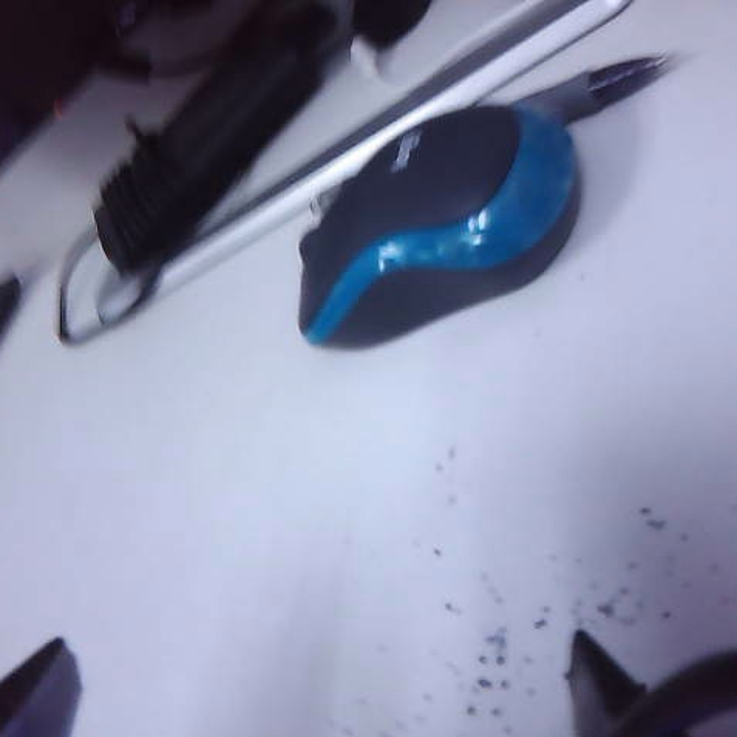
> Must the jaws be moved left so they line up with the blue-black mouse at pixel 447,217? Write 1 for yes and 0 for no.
0
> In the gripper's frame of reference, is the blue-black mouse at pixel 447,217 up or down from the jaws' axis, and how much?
21 mm up
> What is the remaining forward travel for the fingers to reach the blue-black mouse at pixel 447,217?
Approximately 112 mm
